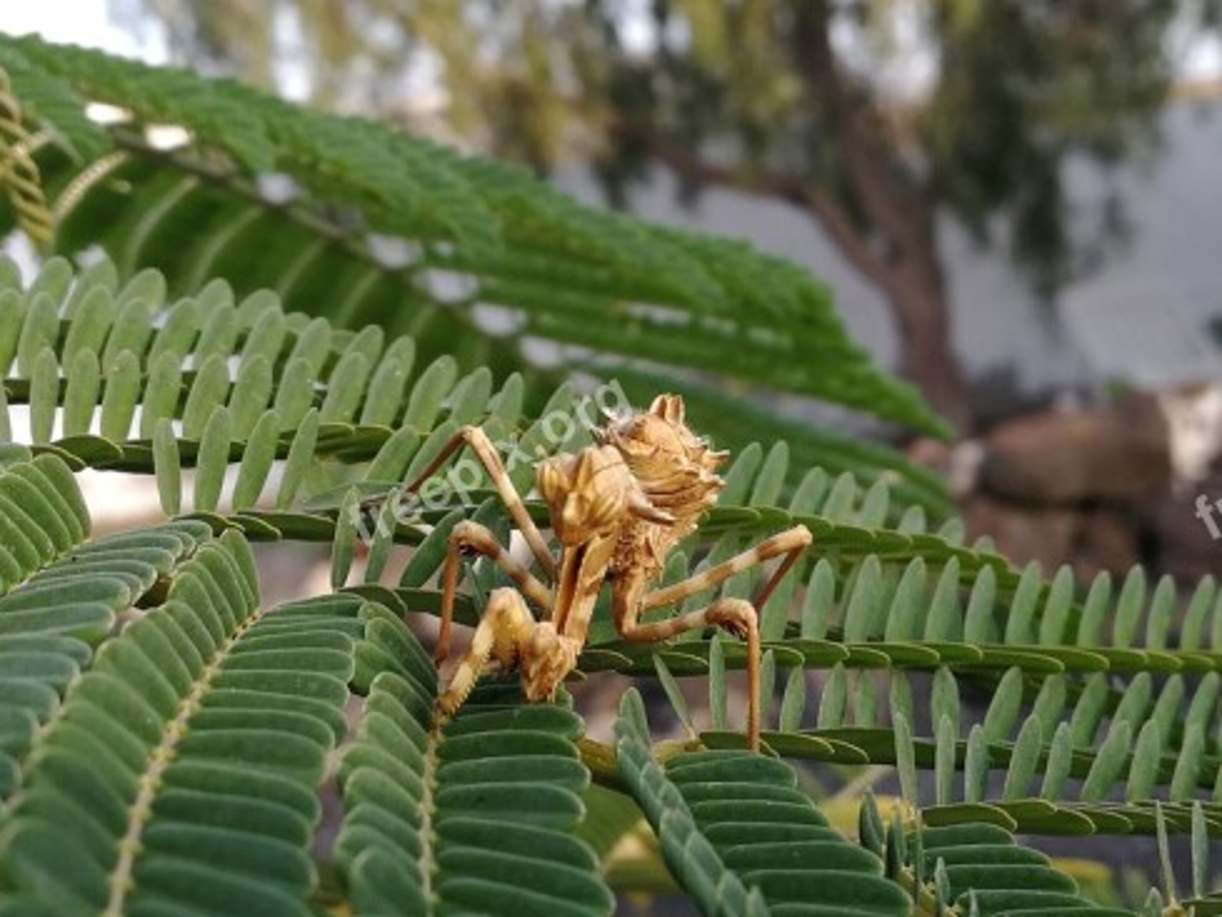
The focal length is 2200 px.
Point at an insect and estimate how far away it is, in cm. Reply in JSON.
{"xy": [601, 548], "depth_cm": 14.9}
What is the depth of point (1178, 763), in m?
0.154
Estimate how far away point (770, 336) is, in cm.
17.9
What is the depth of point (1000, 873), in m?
0.144
